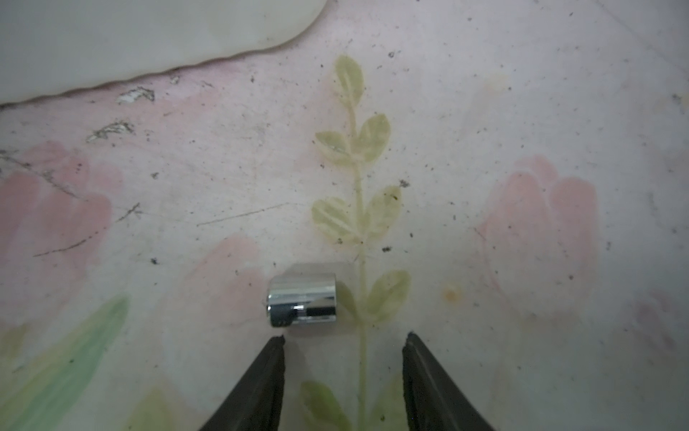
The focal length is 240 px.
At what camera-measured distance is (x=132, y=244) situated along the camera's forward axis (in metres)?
0.104

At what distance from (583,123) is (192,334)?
19.9 cm

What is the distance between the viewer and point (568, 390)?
0.099 metres

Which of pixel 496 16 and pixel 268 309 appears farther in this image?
pixel 496 16

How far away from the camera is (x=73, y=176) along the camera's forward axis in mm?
108

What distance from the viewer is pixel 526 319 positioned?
0.103 meters

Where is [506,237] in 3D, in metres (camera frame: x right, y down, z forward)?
(0.074, 0.011, 0.108)

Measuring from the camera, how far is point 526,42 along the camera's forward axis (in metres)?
0.122

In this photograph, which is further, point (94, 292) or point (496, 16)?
point (496, 16)

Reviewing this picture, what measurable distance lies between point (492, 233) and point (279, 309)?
0.097m

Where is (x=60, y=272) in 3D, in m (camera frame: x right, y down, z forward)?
(-0.119, 0.024, 0.102)

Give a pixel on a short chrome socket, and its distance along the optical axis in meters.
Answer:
[301, 300], 0.096 meters

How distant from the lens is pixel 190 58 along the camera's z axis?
4.44 inches

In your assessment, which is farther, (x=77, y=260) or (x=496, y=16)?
(x=496, y=16)

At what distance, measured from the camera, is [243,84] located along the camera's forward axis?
0.380 ft

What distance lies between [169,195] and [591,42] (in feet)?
0.717

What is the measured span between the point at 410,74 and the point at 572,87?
8.1 cm

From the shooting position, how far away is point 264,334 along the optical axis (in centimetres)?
10.0
